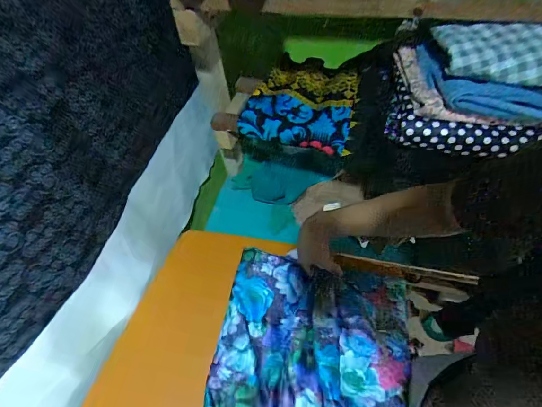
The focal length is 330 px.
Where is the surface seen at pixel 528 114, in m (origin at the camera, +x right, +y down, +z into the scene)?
(0.355, -0.122, 0.455)

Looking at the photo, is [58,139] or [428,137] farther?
[428,137]

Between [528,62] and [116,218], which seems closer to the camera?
[528,62]

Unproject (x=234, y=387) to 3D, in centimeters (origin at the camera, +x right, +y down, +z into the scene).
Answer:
(-5.5, 28.1, 50.2)

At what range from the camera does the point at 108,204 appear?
548 millimetres

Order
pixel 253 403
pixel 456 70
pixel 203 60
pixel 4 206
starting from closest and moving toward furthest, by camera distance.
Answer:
pixel 4 206, pixel 456 70, pixel 253 403, pixel 203 60

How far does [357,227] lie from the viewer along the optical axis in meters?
0.481

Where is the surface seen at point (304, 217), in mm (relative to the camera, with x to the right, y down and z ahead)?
(84, 35, 833)

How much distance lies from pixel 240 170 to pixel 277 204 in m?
0.148

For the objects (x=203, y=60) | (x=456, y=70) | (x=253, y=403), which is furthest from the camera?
(x=203, y=60)

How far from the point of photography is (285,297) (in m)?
0.571

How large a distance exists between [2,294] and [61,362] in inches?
8.12

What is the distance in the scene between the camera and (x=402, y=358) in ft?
1.668

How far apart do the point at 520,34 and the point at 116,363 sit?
3.307 ft

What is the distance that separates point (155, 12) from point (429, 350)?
50.39 inches

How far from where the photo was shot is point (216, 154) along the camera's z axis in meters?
0.881

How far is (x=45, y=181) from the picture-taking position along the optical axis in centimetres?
42.2

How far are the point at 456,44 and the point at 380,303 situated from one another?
40.9cm

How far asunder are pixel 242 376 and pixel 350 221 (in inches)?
11.47

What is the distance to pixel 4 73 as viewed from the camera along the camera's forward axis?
35.9 centimetres

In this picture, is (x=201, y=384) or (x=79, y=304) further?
(x=201, y=384)

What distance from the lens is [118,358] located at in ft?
2.674

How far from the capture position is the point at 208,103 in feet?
2.482
